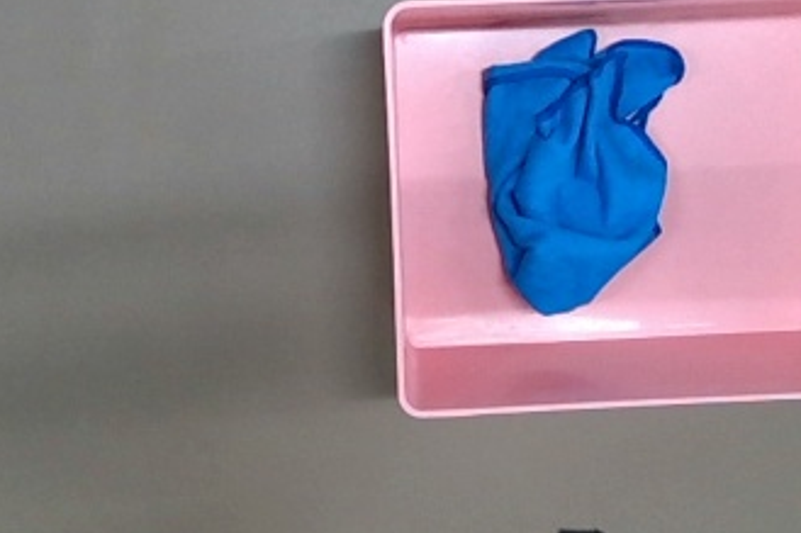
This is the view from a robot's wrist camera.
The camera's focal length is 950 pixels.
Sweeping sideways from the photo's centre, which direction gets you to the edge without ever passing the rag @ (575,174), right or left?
Left
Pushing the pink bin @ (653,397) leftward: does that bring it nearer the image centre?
Yes
